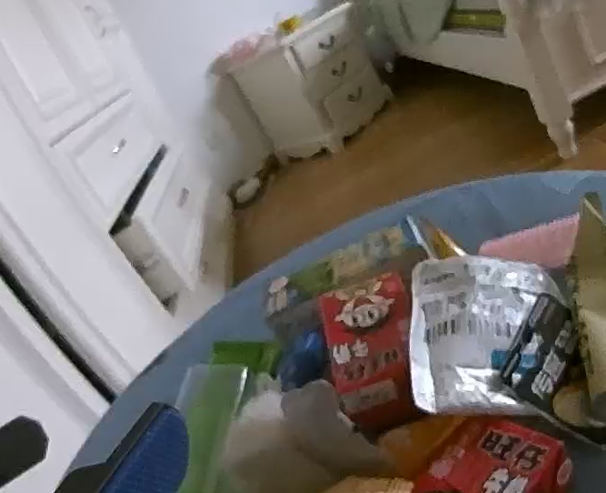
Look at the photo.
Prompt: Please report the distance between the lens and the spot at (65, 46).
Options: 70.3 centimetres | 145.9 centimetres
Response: 145.9 centimetres

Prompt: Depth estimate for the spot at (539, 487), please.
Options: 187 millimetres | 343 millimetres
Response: 187 millimetres

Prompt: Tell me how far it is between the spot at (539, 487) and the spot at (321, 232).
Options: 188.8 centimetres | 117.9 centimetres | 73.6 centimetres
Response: 188.8 centimetres

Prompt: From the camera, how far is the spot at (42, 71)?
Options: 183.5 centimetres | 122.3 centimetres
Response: 122.3 centimetres

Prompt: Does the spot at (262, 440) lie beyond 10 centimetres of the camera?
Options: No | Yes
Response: Yes

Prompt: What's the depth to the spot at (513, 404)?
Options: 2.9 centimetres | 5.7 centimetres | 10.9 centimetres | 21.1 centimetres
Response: 21.1 centimetres

